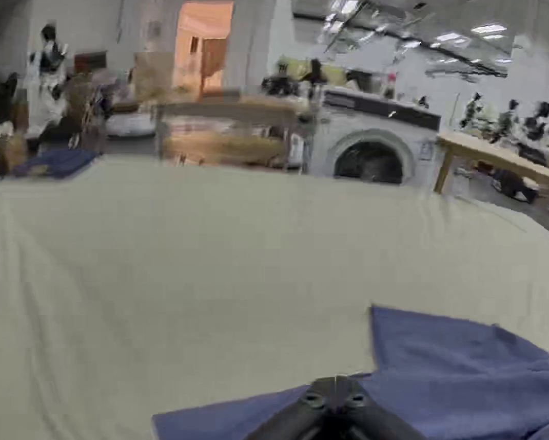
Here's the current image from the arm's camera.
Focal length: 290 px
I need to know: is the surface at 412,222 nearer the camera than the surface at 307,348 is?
no
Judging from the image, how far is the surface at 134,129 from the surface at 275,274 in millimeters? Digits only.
3617
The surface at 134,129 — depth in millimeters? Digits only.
3353
